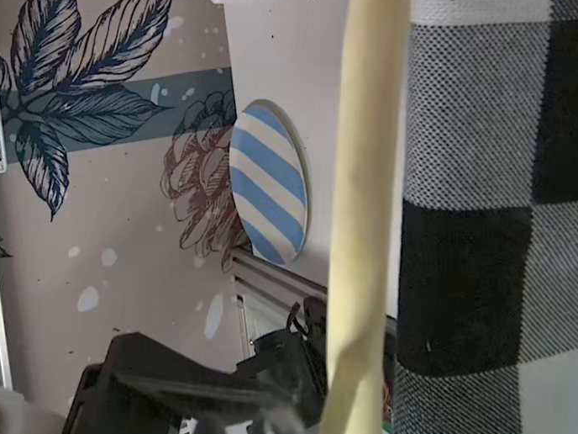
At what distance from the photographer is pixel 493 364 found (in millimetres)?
262

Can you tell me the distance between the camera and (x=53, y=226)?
0.762 metres

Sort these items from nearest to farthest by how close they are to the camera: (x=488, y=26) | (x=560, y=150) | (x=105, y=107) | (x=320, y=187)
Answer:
(x=488, y=26) < (x=560, y=150) < (x=320, y=187) < (x=105, y=107)

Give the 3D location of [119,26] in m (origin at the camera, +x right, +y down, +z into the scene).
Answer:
(-0.242, -0.253, 0.759)

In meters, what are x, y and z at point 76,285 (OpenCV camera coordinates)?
(-0.301, 0.087, 0.794)

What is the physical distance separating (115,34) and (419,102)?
64.6cm

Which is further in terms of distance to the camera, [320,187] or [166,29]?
[166,29]

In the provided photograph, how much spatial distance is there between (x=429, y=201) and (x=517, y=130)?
0.042 meters

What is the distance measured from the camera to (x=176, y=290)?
87.8 cm

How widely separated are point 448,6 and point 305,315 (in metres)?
0.571

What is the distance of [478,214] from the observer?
23.5 centimetres

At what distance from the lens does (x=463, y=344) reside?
0.833ft

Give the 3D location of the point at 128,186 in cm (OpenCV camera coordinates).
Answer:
(-23.6, -4.4, 80.6)

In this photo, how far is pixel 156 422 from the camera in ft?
0.835

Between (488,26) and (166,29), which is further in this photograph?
(166,29)

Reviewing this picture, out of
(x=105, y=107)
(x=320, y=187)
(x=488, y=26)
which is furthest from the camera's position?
(x=105, y=107)

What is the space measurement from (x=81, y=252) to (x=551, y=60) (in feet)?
2.292

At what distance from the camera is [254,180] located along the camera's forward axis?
788 millimetres

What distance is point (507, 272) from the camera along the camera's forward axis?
0.247 meters

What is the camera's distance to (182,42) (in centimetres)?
81.2

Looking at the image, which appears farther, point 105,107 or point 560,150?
point 105,107

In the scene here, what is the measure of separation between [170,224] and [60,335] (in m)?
0.209

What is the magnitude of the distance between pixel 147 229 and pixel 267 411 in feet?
2.069
